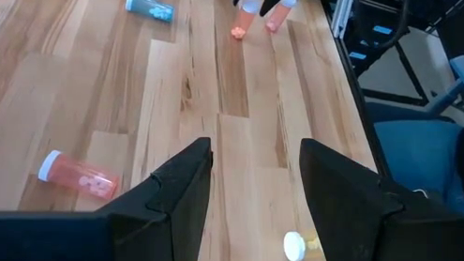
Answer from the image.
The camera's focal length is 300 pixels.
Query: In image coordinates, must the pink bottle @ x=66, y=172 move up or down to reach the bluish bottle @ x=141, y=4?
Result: up
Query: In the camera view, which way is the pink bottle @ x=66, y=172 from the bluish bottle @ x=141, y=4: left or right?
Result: left
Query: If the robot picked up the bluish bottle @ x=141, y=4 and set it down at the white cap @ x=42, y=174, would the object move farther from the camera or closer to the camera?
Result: closer
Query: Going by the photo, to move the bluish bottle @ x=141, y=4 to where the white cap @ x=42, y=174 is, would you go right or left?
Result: left
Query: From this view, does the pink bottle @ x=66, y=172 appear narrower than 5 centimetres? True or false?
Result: true
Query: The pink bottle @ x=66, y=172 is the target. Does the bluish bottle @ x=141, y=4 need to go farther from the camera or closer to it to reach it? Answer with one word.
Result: closer
